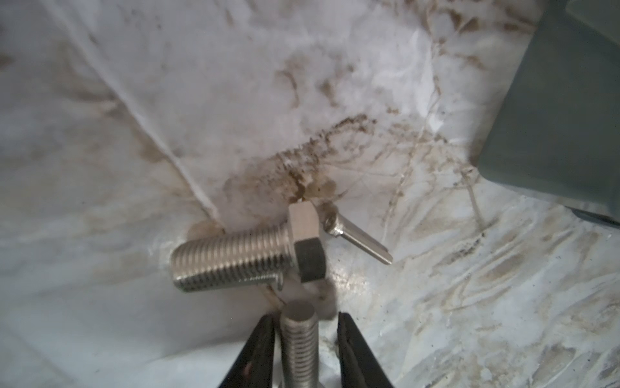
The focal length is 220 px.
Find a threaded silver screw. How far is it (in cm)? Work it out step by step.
Position in the image: (298, 318)
Endpoints: (281, 345), (318, 343)
Size in pixels = sqrt((318 - 281)^2 + (345 - 343)^2) = 37 px
Actual size: about 1.5 cm
Distance from the camera = focal length * actual size / size in pixels = 220 * 1.5 / 37 = 8.9 cm
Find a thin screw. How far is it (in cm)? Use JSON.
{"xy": [339, 227], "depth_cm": 8.5}
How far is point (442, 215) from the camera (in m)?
0.100
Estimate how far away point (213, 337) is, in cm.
9.3
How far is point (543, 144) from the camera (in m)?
0.072
